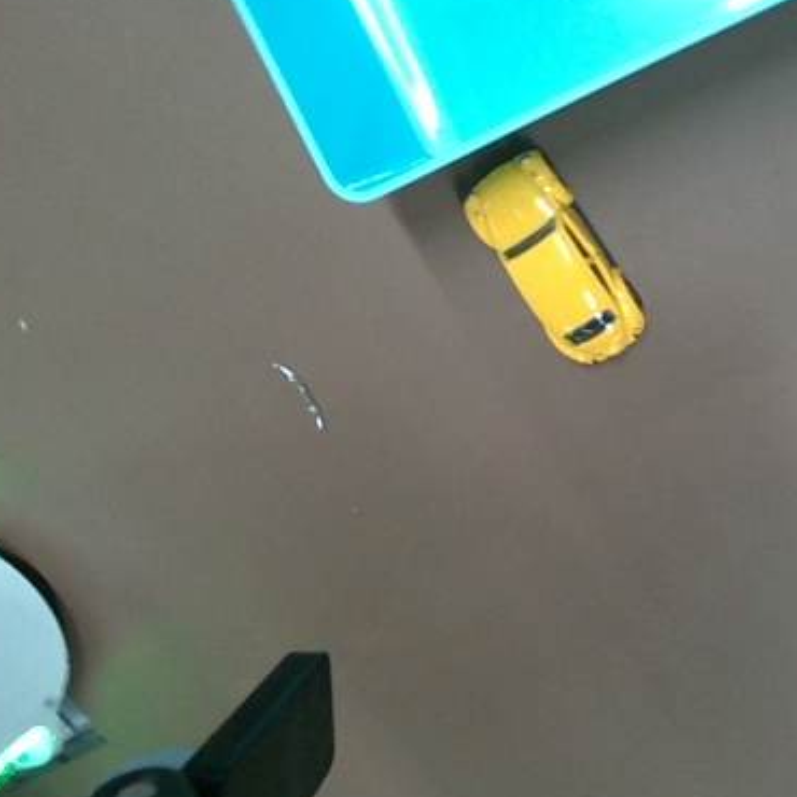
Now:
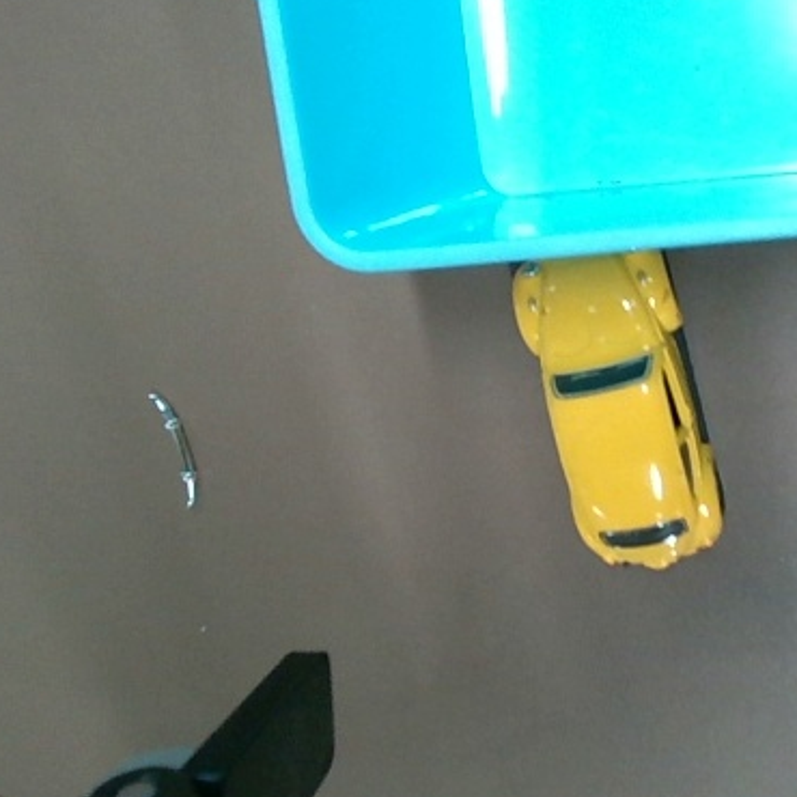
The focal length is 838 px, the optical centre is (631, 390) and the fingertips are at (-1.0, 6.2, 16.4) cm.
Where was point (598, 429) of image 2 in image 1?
[537, 272]
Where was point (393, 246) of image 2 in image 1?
[377, 181]
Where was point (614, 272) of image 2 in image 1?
[518, 178]
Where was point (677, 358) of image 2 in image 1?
[575, 218]
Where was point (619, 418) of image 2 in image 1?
[546, 260]
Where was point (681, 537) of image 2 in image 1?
[615, 324]
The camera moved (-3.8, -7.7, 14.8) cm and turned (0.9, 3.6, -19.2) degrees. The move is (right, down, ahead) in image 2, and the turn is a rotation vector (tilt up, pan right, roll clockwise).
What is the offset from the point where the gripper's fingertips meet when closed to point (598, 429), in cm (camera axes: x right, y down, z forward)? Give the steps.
In image 1: (537, 272)
Lens distortion: small
With the camera's turn undone = (537, 272) rotated by (-0.9, -3.6, 19.2) degrees = (527, 251)
Shift in y = 251 − 429 = -178 px
Pixels from centre = 251 − 390 = -139 px
Depth = (focal length × move down − pixels from centre × move ahead) / shift = (838 × (-7.7) − (-139) × 14.8) / (-178) = (-6452.6 − (-2057.2)) / (-178) = -4395.4 / (-178) = 24.7 cm
Right of the camera = (x − centre x) × depth / focal length = (598 − 631) × 24.7 / 838 = -1.0 cm
Down from the camera = (y − centre y) × depth / focal length = (429 − 390) × 24.7 / 838 = 1.1 cm
From the fingertips = (right, down, depth) − fingertips = (-1.0, 1.1, 24.7) − (-1.0, 6.2, 16.4) = (0.0, -5.1, 8.3) cm
Between the fingers? no
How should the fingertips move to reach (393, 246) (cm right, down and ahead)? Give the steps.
In image 1: (377, 181)
Lens distortion: small
With the camera's turn undone = (377, 181) rotated by (-0.9, -3.6, 19.2) degrees = (403, 109)
Shift in y = 109 − 246 = -137 px
Pixels from centre = 109 − 390 = -281 px
Depth = (focal length × move down − pixels from centre × move ahead) / shift = (838 × (-7.7) − (-281) × 14.8) / (-137) = (-6452.6 − (-4158.8)) / (-137) = -2293.8 / (-137) = 16.7 cm
Right of the camera = (x − centre x) × depth / focal length = (393 − 631) × 16.7 / 838 = -4.7 cm
Down from the camera = (y − centre y) × depth / focal length = (246 − 390) × 16.7 / 838 = -2.9 cm
From the fingertips = (right, down, depth) − fingertips = (-4.7, -2.9, 16.7) − (-1.0, 6.2, 16.4) = (-3.7, -9.1, 0.3) cm
Between the fingers? no
